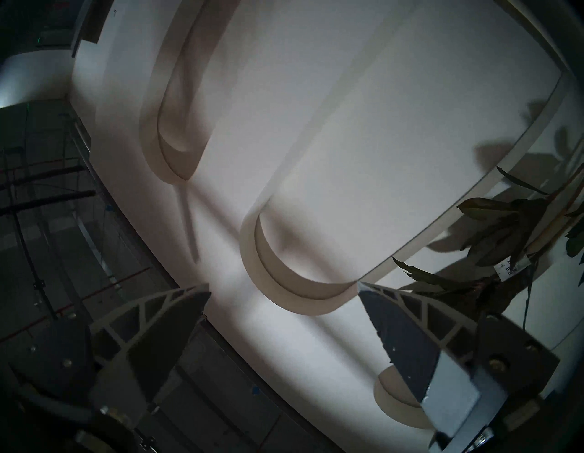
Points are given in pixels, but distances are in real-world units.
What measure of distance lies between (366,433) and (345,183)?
2.007 meters

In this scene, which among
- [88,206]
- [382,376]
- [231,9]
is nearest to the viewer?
[231,9]

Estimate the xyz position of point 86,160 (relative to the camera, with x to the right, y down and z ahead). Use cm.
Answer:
(-258.2, -83.1, 244.6)

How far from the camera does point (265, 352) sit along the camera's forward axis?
173.2 cm

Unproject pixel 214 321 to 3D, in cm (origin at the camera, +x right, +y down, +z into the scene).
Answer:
(-65.6, 87.3, 193.9)

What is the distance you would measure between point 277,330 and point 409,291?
96.7 centimetres

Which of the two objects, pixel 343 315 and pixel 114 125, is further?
pixel 114 125

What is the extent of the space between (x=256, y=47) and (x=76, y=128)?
329.1cm

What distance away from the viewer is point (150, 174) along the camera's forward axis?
1.755 metres

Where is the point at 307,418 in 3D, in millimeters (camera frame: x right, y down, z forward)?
(193, 1767, 1781)

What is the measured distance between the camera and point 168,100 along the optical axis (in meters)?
1.681

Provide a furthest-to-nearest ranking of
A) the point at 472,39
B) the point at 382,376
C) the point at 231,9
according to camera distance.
the point at 382,376 → the point at 231,9 → the point at 472,39

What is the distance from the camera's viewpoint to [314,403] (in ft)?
5.449

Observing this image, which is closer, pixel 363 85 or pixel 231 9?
pixel 363 85

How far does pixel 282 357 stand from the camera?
5.434 feet

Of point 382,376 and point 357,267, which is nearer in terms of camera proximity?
point 357,267

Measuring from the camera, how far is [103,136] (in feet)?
6.574

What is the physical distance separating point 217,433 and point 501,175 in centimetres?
352.8

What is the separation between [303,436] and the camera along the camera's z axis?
183.6 centimetres

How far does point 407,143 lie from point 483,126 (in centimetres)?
37.0

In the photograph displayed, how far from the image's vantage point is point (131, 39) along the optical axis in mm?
1448

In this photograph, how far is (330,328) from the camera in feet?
4.432

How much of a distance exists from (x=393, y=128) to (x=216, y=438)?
3.553 metres
